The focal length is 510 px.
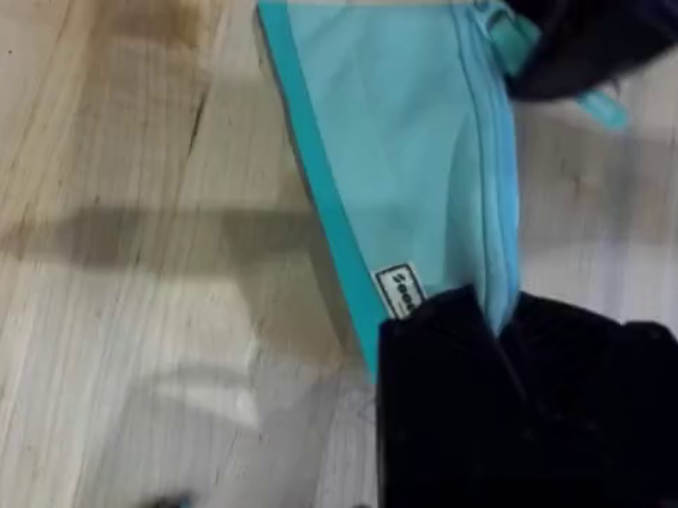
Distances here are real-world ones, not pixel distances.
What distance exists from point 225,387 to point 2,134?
149 millimetres

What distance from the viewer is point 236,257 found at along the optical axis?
9.84 inches

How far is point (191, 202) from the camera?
0.25 m

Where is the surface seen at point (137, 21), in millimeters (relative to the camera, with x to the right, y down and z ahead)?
(-94, -109, 249)

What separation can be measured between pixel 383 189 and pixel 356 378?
0.10 m

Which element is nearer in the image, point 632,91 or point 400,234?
point 400,234

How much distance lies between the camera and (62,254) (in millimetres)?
235

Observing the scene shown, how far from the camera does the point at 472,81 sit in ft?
0.61

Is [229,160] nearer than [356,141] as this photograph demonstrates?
No

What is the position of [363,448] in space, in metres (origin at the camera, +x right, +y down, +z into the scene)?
(0.013, 0.097, 0.255)

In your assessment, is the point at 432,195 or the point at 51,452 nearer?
the point at 432,195

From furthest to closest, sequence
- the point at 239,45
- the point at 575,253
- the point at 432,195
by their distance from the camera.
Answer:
the point at 575,253
the point at 239,45
the point at 432,195

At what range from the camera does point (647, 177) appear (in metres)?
0.30

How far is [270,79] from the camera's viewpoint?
260 mm

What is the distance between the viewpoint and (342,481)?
252mm

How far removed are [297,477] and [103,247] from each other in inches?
5.52

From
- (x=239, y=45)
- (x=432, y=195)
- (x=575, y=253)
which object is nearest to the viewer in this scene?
(x=432, y=195)

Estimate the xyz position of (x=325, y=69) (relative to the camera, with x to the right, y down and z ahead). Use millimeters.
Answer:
(-5, -74, 207)

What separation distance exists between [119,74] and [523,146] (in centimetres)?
21.1

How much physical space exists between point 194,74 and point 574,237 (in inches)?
8.73

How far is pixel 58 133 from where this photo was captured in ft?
0.78

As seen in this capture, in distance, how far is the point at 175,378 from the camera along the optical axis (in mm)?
240

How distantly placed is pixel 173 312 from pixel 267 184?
0.247 ft
